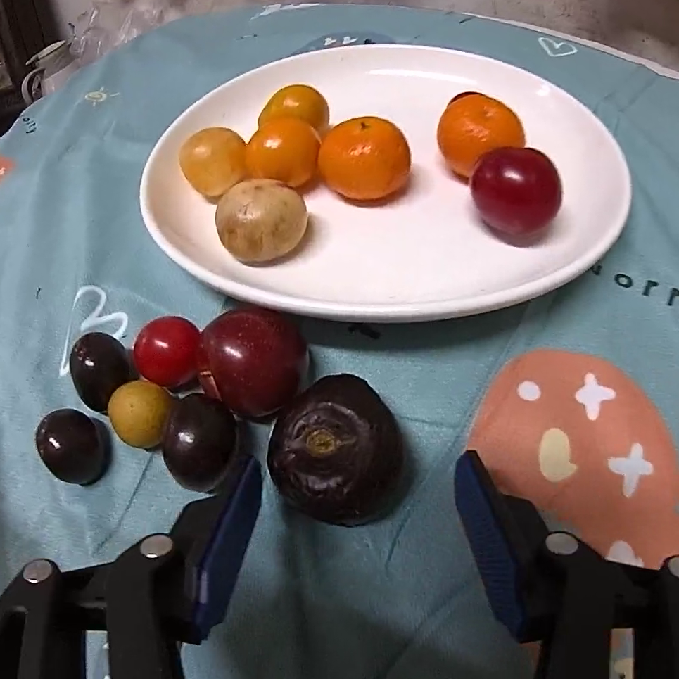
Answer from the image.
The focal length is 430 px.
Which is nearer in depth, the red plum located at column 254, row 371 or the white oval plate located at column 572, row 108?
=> Between the white oval plate located at column 572, row 108 and the red plum located at column 254, row 371, the nearer to the camera turns out to be the red plum.
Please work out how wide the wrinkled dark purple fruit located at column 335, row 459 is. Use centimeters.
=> The wrinkled dark purple fruit located at column 335, row 459 is approximately 4.4 cm in width.
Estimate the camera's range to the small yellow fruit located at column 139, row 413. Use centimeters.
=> The small yellow fruit located at column 139, row 413 lies at roughly 13.7 cm from the camera.
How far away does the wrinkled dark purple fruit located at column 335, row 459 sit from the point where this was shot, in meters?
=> The z-distance from the camera to the wrinkled dark purple fruit located at column 335, row 459 is 0.126 m.
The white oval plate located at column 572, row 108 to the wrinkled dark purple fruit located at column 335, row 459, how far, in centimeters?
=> The estimated distance from the wrinkled dark purple fruit located at column 335, row 459 to the white oval plate located at column 572, row 108 is 24.0 cm.
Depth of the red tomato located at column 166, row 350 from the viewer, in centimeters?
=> Along the camera's viewing axis, the red tomato located at column 166, row 350 is 14.7 cm out.
